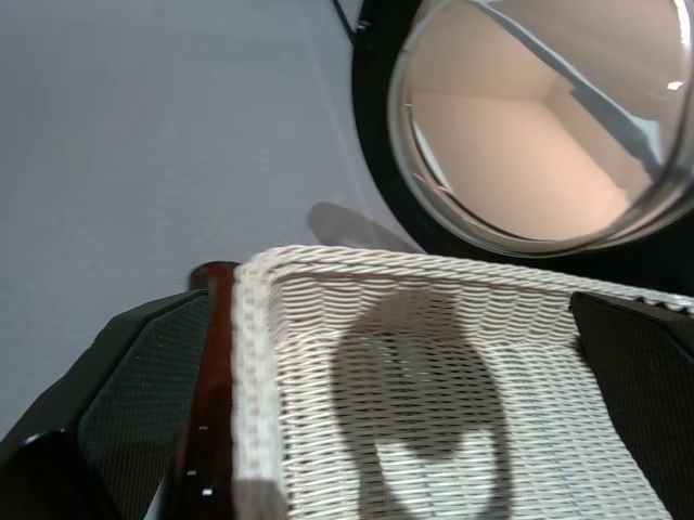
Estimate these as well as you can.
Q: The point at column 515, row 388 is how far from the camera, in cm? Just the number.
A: 30.9
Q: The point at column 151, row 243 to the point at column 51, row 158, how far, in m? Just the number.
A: 0.274
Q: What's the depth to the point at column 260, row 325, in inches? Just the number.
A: 8.4
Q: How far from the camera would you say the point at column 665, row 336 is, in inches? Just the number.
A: 3.1
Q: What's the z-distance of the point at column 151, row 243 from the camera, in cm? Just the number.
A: 71.2
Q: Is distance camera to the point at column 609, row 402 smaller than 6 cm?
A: No.
